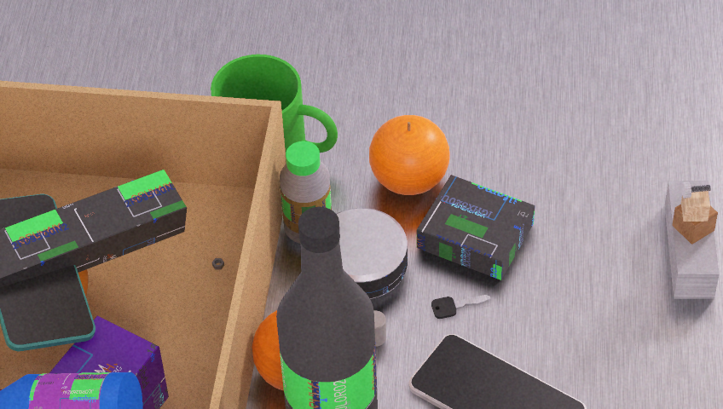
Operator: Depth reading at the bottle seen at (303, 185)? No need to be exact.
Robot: Somewhere near 1.7 m.
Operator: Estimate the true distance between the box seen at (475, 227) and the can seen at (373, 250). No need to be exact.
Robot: ~0.1 m
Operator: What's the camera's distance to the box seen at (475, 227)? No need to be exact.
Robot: The depth is 1.7 m.
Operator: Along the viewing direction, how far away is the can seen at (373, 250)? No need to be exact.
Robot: I'd say 1.7 m.
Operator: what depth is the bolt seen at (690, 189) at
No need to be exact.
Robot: The depth is 1.7 m.
